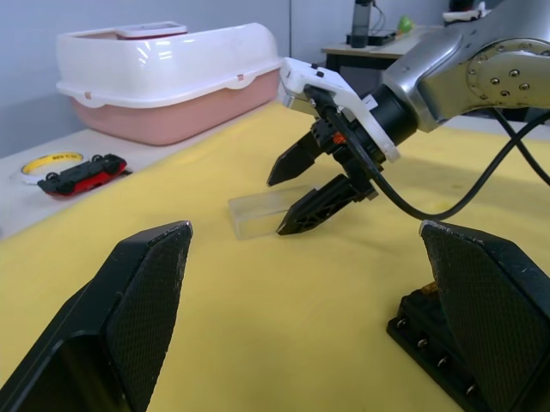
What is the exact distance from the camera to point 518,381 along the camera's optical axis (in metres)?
0.062

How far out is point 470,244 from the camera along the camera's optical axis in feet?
0.254

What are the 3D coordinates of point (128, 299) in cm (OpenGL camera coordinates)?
(-2.6, -1.8, -6.2)

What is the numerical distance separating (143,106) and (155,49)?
0.242 feet

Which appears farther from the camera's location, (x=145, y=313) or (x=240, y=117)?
(x=240, y=117)

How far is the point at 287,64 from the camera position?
0.236 meters

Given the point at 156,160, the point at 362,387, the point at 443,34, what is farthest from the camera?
the point at 156,160

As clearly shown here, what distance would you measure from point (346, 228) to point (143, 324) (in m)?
0.243

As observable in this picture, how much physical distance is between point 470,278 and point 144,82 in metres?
0.452

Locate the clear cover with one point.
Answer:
(258, 212)

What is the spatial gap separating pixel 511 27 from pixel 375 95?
92mm

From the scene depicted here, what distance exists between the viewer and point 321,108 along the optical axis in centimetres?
22.7

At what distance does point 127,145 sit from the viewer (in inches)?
19.67

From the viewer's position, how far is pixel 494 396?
0.225ft

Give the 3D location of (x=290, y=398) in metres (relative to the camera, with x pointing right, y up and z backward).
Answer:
(0.009, -0.103, -0.177)

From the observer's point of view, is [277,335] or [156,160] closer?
[277,335]

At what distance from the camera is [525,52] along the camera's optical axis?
0.206m

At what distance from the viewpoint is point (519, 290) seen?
6.3 cm
